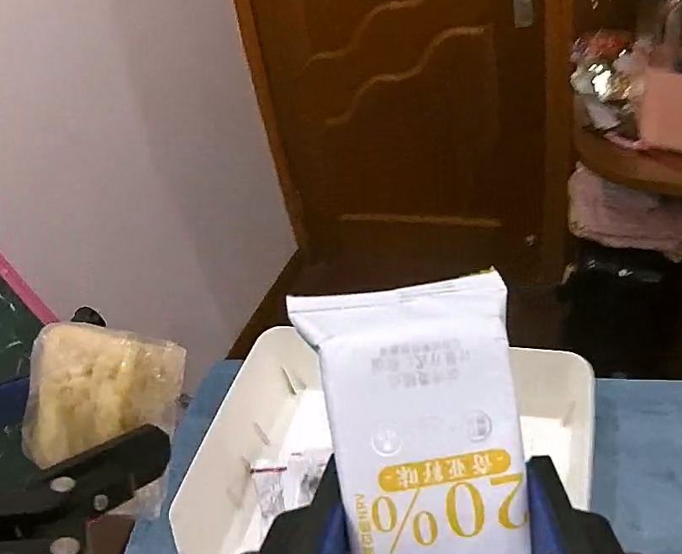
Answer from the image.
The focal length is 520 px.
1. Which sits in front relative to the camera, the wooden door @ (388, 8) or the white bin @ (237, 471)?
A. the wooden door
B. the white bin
B
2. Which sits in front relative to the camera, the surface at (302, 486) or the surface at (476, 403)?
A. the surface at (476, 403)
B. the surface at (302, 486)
A
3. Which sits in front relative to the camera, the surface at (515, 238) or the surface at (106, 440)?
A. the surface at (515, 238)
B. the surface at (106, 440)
B
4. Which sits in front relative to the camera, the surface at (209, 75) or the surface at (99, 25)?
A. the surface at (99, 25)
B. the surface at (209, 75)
A
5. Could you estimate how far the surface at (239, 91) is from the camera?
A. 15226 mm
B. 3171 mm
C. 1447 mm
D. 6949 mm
C
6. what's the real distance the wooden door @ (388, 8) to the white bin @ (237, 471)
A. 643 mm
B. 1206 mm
B
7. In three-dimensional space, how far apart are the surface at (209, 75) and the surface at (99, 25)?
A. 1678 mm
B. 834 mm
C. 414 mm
C
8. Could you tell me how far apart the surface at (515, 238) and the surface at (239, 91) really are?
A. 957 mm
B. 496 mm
A
